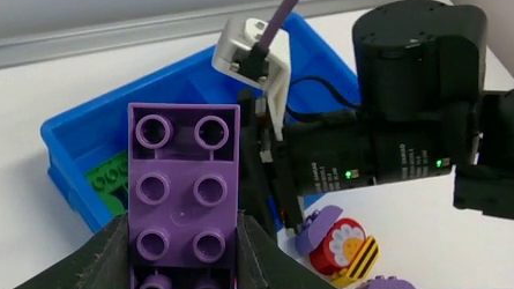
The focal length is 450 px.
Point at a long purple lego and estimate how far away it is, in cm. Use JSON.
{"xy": [183, 208], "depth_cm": 12.9}
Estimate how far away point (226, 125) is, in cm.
12.7
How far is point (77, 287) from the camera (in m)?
0.086
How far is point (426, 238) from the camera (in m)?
0.556
